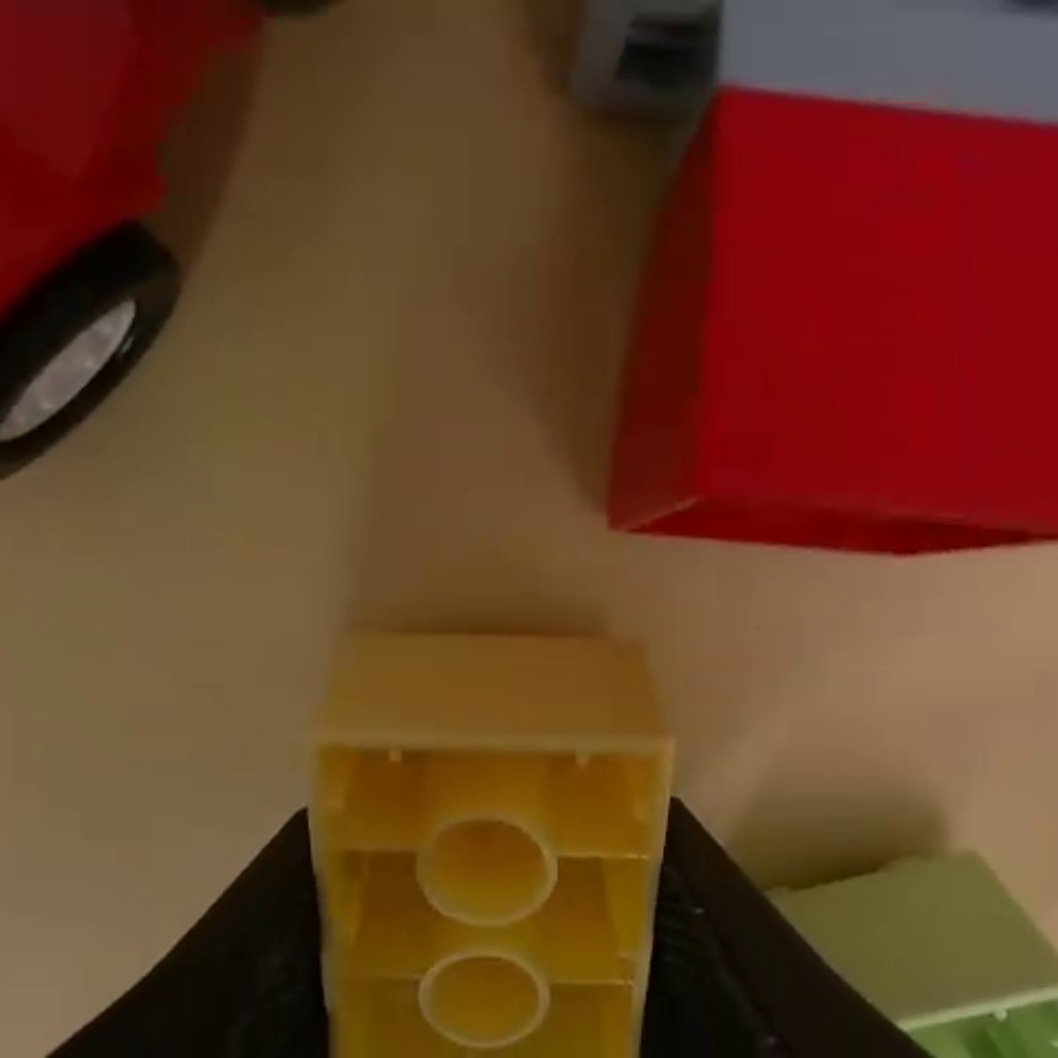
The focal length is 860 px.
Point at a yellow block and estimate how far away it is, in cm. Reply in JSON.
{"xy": [492, 695], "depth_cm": 8.0}
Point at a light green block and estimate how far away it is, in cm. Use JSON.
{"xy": [933, 951], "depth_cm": 8.9}
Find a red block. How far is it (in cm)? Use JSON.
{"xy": [911, 320], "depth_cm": 6.0}
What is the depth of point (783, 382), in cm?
6.0
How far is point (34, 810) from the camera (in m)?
0.11
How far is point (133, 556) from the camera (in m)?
0.10
